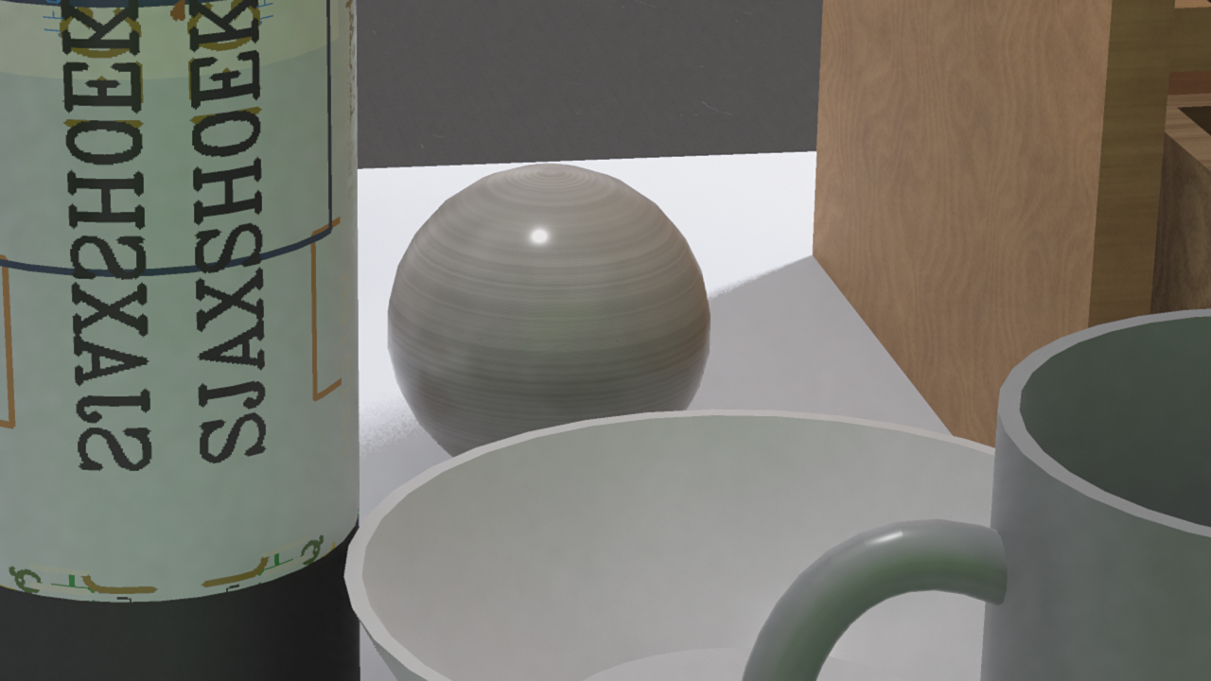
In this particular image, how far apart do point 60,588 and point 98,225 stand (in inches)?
2.56

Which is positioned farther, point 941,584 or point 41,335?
point 41,335

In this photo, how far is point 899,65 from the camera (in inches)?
30.74

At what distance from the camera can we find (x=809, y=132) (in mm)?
3248

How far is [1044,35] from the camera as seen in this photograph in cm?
68.2

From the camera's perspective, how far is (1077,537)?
0.46 metres

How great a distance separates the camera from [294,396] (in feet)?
1.91

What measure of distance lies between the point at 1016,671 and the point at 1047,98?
222 mm

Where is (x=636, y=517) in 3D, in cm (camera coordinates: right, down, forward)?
(0.6, 3.3, 65.8)

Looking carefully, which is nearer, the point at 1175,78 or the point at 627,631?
the point at 627,631

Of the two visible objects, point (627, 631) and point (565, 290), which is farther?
point (565, 290)

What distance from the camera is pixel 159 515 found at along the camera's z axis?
0.57 meters

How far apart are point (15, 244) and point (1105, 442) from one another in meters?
0.18

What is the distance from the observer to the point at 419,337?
2.296ft

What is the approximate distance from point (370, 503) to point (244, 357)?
150mm

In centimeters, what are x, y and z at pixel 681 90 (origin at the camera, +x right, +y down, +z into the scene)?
(7.3, -24.1, 336.6)

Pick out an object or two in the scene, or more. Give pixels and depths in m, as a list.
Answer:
- ball [545,307]: 0.688 m

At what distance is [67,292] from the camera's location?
56.0cm
